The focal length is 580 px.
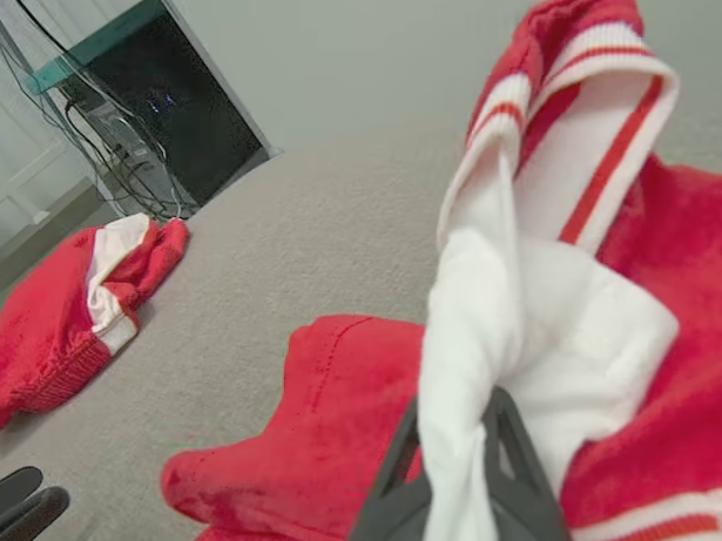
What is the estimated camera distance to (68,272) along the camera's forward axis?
1.465 feet

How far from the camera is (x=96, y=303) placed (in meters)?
0.421

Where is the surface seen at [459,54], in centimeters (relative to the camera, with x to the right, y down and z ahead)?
(12.0, -25.7, 72.5)

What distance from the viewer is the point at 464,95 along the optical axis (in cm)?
75.2

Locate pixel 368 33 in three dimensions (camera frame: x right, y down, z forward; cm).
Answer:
(1.3, -29.8, 79.0)

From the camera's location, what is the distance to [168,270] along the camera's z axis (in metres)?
0.461

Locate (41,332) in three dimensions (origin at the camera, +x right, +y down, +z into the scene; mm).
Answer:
(-202, 42, 401)

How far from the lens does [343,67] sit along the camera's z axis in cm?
85.3

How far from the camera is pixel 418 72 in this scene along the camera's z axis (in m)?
0.777

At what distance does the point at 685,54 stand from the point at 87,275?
22.14 inches

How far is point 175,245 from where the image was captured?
0.471 metres

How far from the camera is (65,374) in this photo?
1.258 ft

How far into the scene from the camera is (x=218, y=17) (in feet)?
3.058
